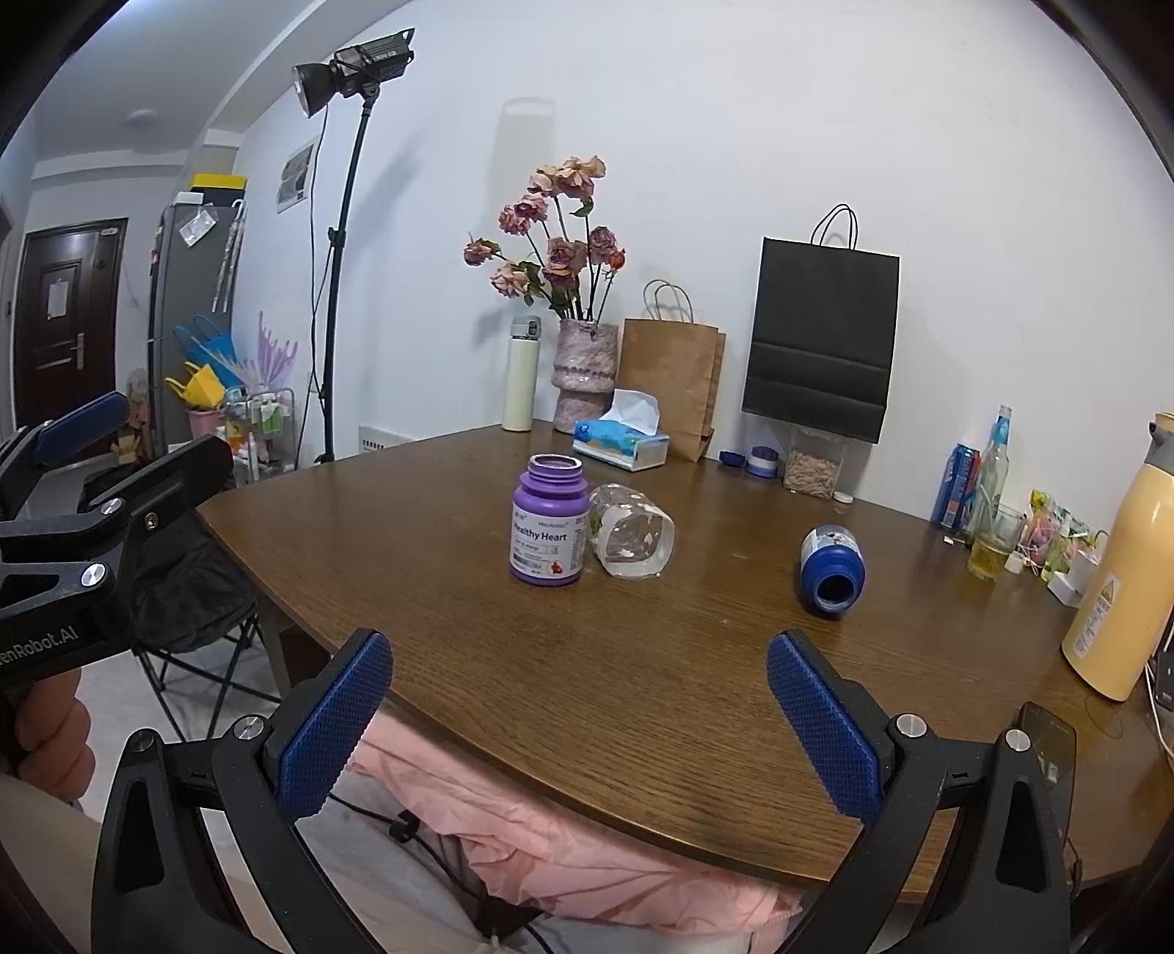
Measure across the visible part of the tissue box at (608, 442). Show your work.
Physical span ~ 16.0 cm
Opposite edges: (574, 433), (665, 457)
Apparent span = sqrt((665 - 574)**2 + (457 - 433)**2) = 94 px
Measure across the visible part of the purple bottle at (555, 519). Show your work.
Physical span ~ 5.9 cm
Opposite edges: (512, 517), (586, 521)
Apparent span = sqrt((586 - 512)**2 + (521 - 517)**2) = 74 px
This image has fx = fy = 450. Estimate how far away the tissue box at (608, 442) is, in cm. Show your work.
Distance from the camera = focal length * physical span / apparent span = 450 * 16.0 / 94 = 76.6 cm
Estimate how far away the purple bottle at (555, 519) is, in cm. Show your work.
Distance from the camera = focal length * physical span / apparent span = 450 * 5.9 / 74 = 35.9 cm
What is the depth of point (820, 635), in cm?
32.8
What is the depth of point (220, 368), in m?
1.669
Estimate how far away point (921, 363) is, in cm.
64.4
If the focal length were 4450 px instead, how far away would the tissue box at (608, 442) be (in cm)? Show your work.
Distance from the camera = focal length * physical span / apparent span = 4450 * 16.0 / 94 = 757.4 cm
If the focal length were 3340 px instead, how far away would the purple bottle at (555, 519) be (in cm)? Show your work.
Distance from the camera = focal length * physical span / apparent span = 3340 * 5.9 / 74 = 266.3 cm
